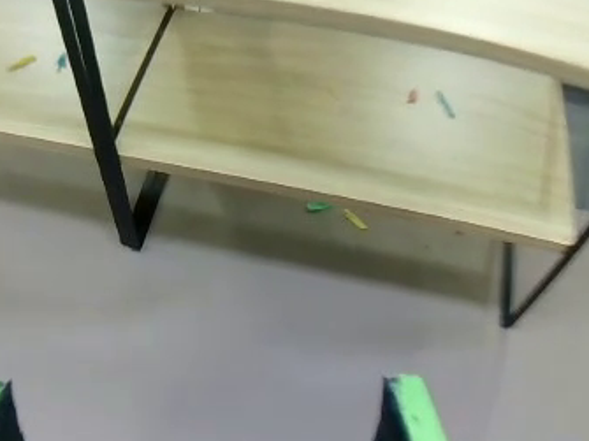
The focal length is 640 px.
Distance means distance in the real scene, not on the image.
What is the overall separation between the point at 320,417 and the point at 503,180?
0.268 metres

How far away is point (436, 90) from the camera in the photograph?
580 millimetres

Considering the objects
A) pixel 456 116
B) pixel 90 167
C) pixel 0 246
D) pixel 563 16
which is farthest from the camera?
pixel 90 167

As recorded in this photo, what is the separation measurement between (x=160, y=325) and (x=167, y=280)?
0.051 meters

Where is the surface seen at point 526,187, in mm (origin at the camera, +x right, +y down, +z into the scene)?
(203, -28, 529)

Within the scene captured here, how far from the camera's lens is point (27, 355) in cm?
57.2

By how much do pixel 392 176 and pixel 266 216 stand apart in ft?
0.640

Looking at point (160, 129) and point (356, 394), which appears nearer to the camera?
point (160, 129)

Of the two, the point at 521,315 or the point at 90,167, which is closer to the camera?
the point at 521,315

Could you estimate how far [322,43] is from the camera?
0.602 m

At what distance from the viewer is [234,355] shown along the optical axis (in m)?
0.595

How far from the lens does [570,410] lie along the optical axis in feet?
1.937

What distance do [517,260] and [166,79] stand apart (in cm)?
41.8

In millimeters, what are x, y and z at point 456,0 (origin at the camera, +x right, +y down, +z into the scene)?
(104, -135, 372)

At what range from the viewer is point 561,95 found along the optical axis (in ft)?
1.964

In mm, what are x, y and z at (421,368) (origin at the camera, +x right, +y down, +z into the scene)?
(126, 142, 603)

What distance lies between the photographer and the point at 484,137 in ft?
1.819

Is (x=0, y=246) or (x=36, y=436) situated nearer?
(x=36, y=436)

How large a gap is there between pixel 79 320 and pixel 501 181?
0.418 metres

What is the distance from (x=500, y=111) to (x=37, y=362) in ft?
1.651

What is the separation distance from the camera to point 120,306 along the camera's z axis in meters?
0.610

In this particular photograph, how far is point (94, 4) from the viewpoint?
61.4cm

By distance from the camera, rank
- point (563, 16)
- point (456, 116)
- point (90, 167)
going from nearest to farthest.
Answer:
point (563, 16), point (456, 116), point (90, 167)
